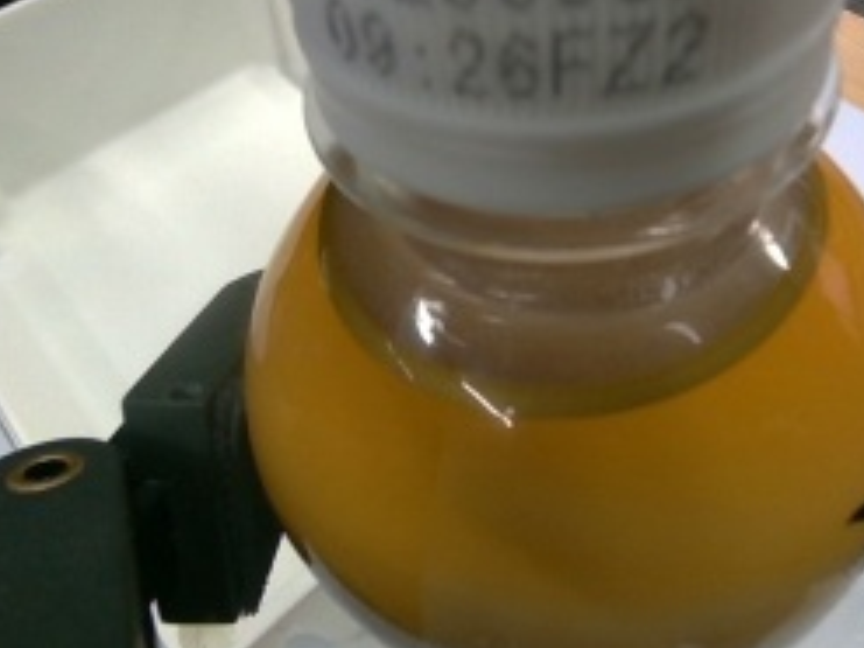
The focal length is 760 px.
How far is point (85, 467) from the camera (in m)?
0.068
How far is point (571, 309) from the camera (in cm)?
6.3
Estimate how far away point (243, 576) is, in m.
0.079
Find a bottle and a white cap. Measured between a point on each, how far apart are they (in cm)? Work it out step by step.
Bottle: pixel (585, 373), depth ≈ 6.5 cm
White cap: pixel (564, 19), depth ≈ 4.5 cm
Difference in the image plane ≈ 2.3 cm
Depth difference = 6.5 − 4.5 = 2.0 cm
Total distance = √(difference in the image plane² + depth difference²) = √(2.3² + 2.0²) = 3.0 cm
